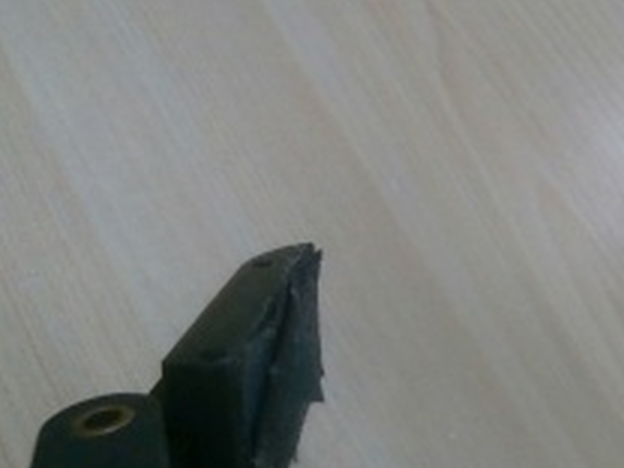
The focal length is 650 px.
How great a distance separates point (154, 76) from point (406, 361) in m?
0.113

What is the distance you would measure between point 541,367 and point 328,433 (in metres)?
0.074

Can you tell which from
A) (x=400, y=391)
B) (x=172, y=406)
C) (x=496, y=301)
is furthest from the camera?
(x=496, y=301)

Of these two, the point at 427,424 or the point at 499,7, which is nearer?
the point at 427,424

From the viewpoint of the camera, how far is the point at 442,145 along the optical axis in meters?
0.228

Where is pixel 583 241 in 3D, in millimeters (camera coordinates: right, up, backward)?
(100, -3, -228)

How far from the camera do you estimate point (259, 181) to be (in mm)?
201

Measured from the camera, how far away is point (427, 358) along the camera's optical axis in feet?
0.623

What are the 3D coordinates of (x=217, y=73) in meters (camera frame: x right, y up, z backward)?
(-0.028, 0.050, -0.214)

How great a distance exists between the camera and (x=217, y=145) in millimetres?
203

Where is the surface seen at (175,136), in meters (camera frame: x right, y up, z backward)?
(-0.038, 0.028, -0.200)

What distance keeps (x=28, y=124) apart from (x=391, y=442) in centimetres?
12.8

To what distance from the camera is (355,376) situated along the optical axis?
18.2 cm

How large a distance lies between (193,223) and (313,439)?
6.7 cm

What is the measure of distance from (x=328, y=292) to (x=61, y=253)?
0.225ft

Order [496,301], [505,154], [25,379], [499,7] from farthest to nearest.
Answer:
[499,7], [505,154], [496,301], [25,379]

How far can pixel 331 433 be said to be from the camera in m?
0.173

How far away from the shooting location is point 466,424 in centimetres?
18.4

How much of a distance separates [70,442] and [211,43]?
172mm

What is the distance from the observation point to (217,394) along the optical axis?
7.1 centimetres

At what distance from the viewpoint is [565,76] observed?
26.6cm

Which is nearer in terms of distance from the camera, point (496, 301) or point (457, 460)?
point (457, 460)

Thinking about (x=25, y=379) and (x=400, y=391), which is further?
(x=400, y=391)
